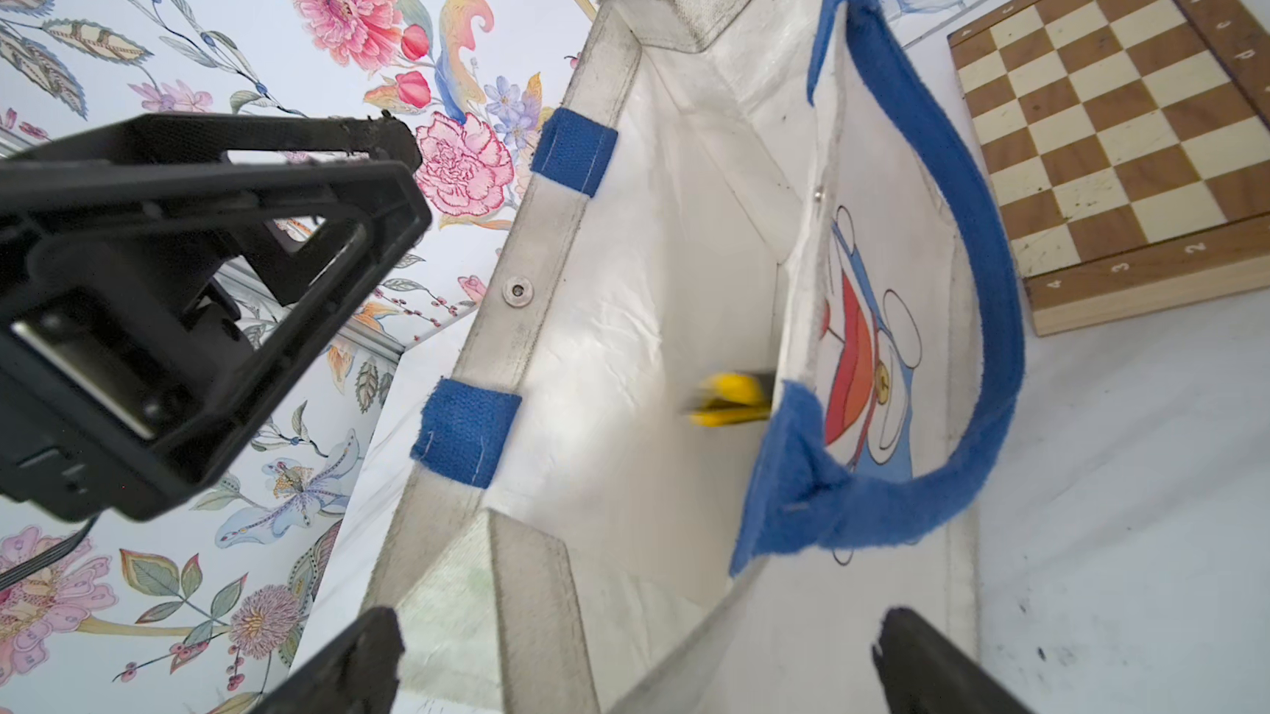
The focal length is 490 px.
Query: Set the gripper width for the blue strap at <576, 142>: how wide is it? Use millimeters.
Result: The blue strap at <576, 142>: about 38 mm.
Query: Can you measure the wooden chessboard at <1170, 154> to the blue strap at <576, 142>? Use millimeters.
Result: Around 303 mm.
